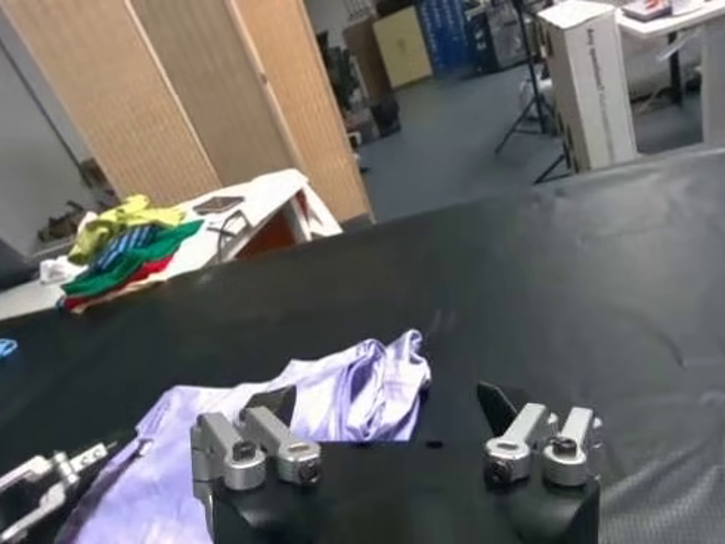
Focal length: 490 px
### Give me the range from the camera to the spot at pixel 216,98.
About 7.8 ft

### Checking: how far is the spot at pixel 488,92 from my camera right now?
About 16.8 ft

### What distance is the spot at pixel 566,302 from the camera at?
About 1.4 ft

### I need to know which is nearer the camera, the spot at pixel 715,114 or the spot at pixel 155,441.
The spot at pixel 155,441

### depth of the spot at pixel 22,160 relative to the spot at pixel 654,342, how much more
About 11.5 ft

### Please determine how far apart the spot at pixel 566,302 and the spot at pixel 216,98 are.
About 7.6 ft

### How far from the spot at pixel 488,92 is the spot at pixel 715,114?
About 13.4 ft

